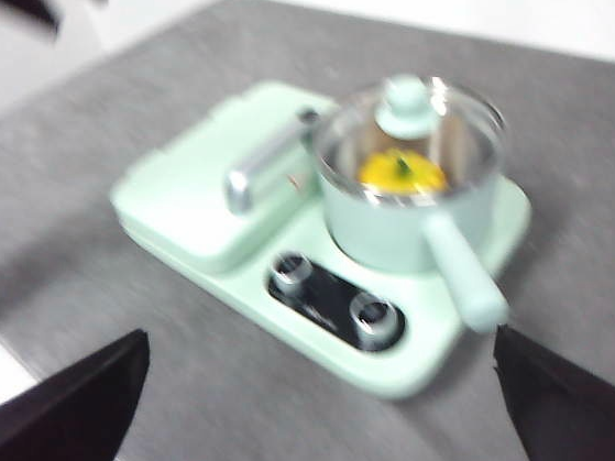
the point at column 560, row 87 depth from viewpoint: 0.68 m
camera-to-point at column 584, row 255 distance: 0.48 m
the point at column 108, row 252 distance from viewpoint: 0.57 m
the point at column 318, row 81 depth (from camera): 0.78 m
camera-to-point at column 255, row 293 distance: 0.43 m
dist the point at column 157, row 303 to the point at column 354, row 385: 0.23 m
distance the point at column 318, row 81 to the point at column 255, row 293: 0.46 m
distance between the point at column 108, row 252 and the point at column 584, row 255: 0.51 m
